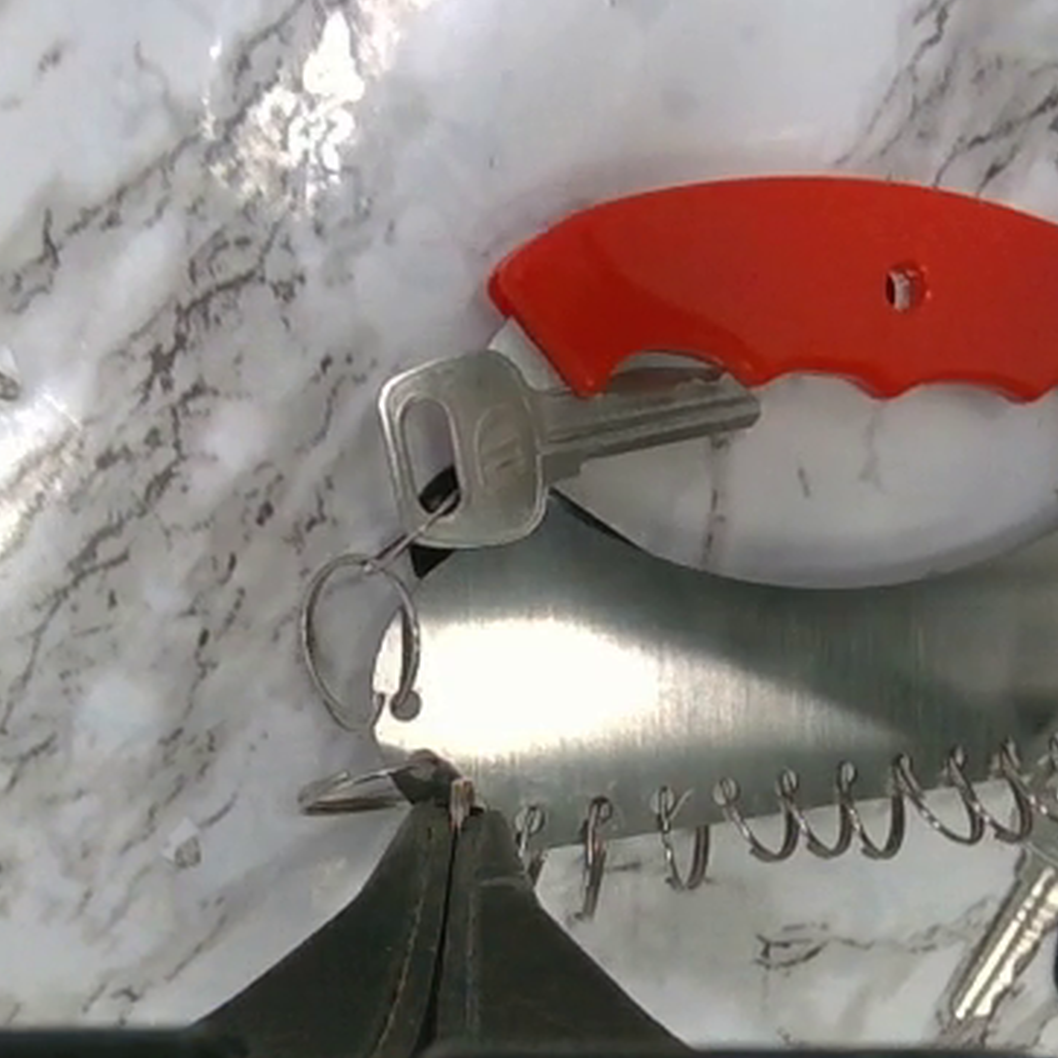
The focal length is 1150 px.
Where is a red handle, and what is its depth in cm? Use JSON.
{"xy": [887, 284], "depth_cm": 16.3}
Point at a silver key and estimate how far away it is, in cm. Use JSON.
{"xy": [523, 441], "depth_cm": 15.5}
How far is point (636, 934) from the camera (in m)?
0.189
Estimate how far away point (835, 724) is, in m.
0.180
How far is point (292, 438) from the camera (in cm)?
15.6
